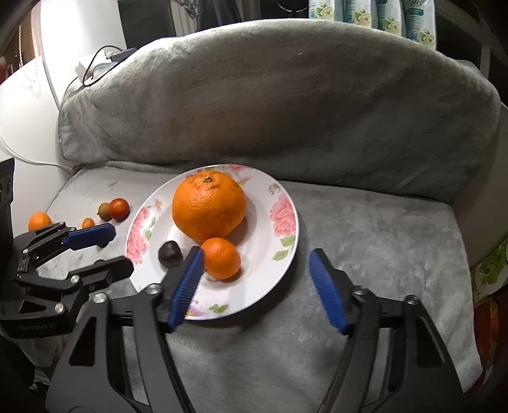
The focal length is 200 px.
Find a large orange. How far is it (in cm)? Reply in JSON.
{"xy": [209, 201], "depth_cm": 16.3}
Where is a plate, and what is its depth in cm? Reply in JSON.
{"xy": [265, 240], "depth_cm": 18.1}
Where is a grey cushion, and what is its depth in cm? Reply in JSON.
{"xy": [272, 356], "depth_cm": 11.7}
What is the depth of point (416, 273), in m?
0.138
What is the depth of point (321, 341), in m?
0.120
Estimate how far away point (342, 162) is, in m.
0.207
